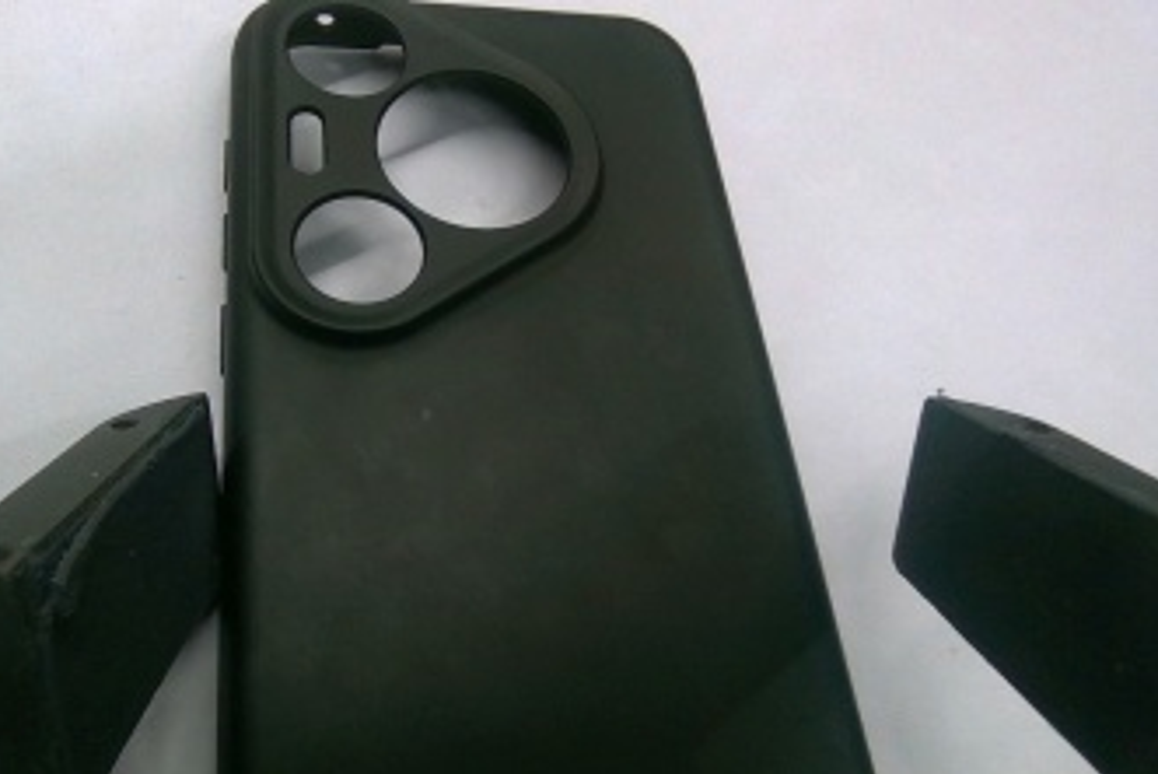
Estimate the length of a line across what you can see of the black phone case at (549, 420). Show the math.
Real size ~ 7.7 cm
Edges: (229, 420), (781, 420)
Size in pixels = 781 - 229 = 552 px
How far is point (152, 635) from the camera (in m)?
0.073
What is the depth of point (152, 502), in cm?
7.2
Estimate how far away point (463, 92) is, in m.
0.131
